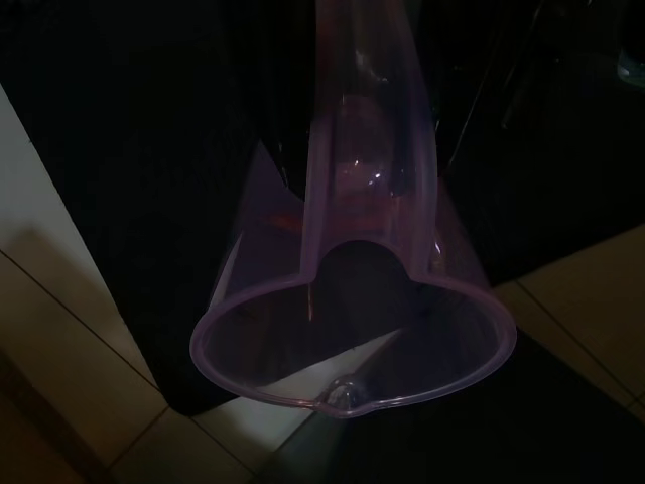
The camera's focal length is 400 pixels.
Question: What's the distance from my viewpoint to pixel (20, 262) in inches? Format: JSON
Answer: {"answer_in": 26.8}

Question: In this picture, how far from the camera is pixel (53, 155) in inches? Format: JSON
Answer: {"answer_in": 25.7}

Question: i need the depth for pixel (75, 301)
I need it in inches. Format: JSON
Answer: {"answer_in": 27.1}

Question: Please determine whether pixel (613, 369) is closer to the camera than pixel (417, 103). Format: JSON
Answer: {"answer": false}

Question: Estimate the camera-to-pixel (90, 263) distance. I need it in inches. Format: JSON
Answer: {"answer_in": 26.6}

